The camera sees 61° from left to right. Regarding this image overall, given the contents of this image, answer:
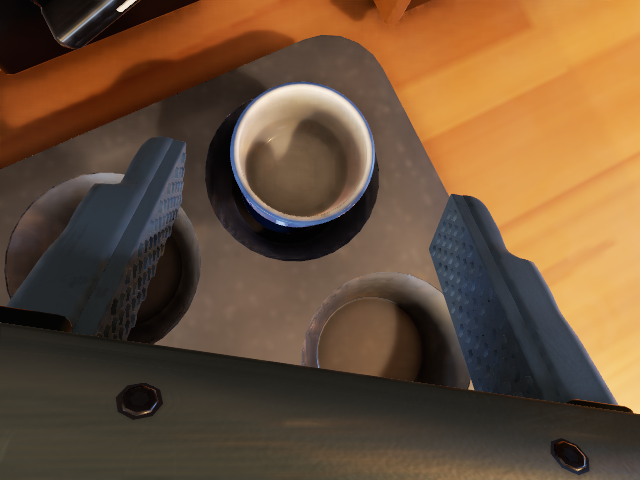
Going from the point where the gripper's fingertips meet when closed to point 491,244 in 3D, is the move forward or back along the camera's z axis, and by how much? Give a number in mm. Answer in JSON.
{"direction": "back", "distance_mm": 22}

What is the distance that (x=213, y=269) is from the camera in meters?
0.208

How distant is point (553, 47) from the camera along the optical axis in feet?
0.905

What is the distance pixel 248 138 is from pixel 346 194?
41mm

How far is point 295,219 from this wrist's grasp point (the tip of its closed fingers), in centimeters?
2.8

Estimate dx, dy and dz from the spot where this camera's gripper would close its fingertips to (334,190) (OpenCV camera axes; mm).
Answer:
(7, -8, 59)

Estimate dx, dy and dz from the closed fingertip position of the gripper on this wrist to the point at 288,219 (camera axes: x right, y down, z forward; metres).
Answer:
(-0.009, 0.005, 0.027)

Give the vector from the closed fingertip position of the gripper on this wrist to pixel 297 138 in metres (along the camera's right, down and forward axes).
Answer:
(-0.008, -0.028, 0.061)

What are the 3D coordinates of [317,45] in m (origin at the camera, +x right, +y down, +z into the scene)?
(-0.001, -0.081, 0.223)

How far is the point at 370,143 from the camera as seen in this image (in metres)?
0.186

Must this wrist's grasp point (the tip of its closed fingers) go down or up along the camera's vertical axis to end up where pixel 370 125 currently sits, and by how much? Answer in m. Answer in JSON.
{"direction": "up", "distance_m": 0.036}

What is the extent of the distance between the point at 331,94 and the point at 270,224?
71 mm

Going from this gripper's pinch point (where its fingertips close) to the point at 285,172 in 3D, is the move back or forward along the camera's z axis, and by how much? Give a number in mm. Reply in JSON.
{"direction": "forward", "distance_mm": 61}

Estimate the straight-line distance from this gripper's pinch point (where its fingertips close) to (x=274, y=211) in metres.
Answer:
0.030

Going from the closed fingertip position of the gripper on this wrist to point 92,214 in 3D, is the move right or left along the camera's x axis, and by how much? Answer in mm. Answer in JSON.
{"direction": "left", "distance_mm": 43}

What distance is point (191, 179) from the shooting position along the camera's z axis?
21.0cm

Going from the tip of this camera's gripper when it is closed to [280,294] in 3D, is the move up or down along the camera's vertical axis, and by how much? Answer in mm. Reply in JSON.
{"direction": "down", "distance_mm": 33}

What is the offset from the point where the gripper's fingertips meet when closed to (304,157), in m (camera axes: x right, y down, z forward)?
(-0.005, -0.021, 0.062)

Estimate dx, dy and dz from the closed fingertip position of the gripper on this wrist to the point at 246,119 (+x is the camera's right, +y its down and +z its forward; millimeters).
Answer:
(-23, -29, 29)

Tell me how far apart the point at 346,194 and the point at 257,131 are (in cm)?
4.2
